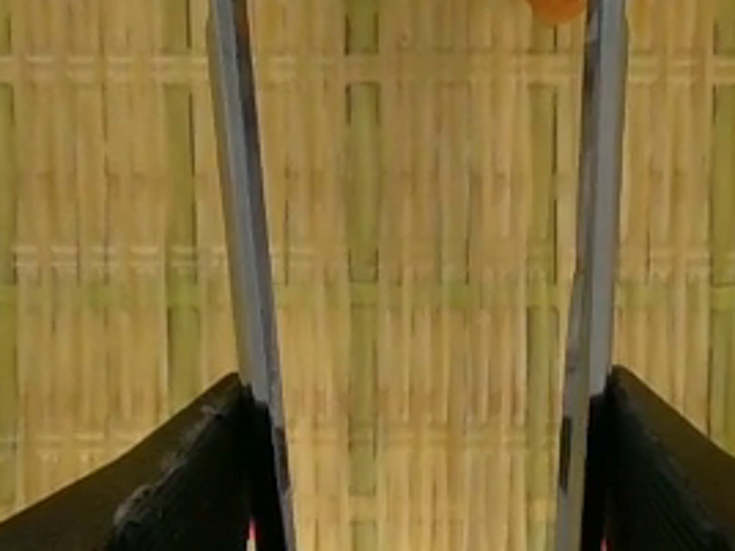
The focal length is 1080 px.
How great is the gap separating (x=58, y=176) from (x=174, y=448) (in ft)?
0.35

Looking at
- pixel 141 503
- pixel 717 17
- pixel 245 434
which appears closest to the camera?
pixel 141 503

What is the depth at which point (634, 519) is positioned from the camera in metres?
0.12

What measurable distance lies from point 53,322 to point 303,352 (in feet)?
0.16

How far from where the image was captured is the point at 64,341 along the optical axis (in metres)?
0.21

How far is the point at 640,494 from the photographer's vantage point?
0.11 metres

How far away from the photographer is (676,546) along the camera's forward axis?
96mm

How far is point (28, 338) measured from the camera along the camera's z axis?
209 mm

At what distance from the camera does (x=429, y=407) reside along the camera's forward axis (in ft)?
0.68

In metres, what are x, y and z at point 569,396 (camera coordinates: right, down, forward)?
(0.039, 0.023, 0.205)

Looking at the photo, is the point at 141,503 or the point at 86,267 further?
the point at 86,267

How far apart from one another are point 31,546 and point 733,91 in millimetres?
153

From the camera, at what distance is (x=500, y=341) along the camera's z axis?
0.674 ft

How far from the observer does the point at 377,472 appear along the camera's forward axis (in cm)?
21.0

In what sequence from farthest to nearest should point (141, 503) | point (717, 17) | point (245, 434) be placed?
point (717, 17) > point (245, 434) > point (141, 503)

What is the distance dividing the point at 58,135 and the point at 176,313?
1.58 inches

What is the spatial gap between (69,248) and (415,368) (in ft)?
0.23

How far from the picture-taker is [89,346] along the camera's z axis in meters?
0.21

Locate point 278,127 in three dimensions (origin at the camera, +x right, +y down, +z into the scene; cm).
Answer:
(-1.7, -2.8, 20.4)

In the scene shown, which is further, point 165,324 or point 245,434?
point 165,324

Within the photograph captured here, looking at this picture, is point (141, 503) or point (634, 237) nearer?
point (141, 503)

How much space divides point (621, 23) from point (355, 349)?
79 mm

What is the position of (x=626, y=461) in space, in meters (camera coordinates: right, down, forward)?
(0.029, 0.021, 0.121)
